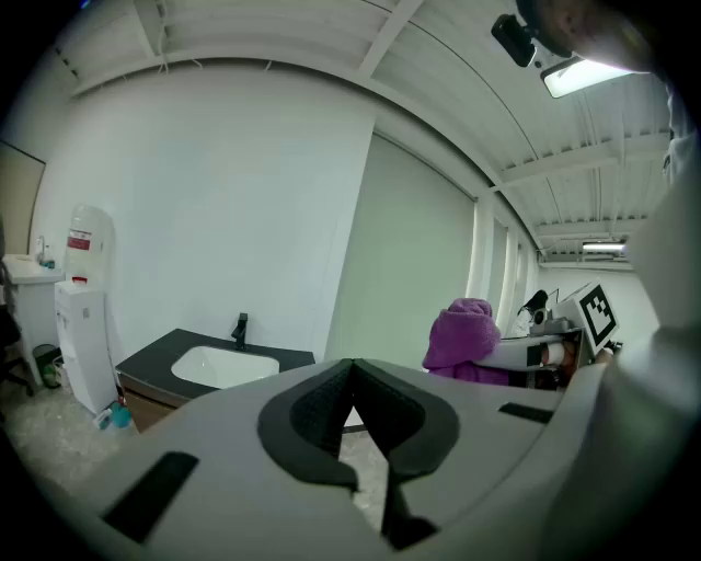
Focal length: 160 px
Looking through the camera, the spot at (403,297) is about 141.4 centimeters away.
Along the camera's viewing axis, the spot at (267,310) is 87.1 centimeters out.
The distance from the camera to the spot at (252,232) is 82.5 centimeters.
In this image, the depth of the spot at (413,289) is roughly 145.5 centimeters.
From the viewpoint of this photo, the spot at (214,215) is 73.9 centimeters away.
A straight line from the spot at (413,289) to the spot at (252,232) would be 133.2 centimeters long.
Seen from the camera, the spot at (234,256) lies at a depth of 79.8 centimeters.
